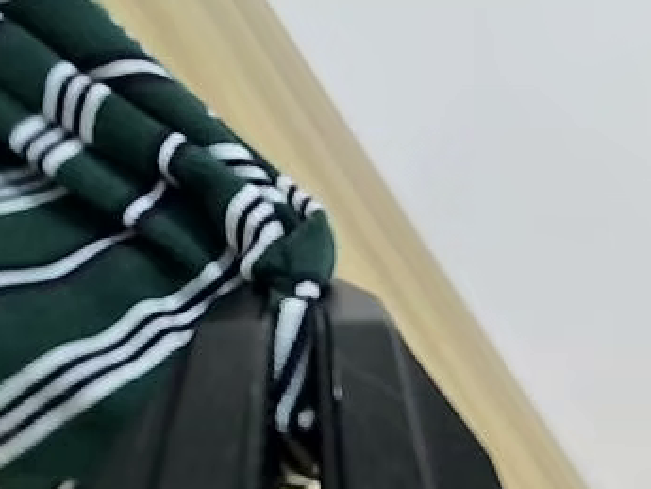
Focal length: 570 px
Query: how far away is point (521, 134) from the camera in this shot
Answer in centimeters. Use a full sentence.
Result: The depth of point (521, 134) is 55.5cm.
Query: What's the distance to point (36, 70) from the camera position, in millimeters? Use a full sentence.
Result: Point (36, 70) appears at a camera distance of 98mm.
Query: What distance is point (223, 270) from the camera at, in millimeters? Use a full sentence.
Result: Point (223, 270) lies at roughly 101mm from the camera.
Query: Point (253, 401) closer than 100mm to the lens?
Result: yes
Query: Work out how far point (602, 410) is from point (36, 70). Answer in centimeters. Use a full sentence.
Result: From point (602, 410) to point (36, 70) it is 60.4cm.
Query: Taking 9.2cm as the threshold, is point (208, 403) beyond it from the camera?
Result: no
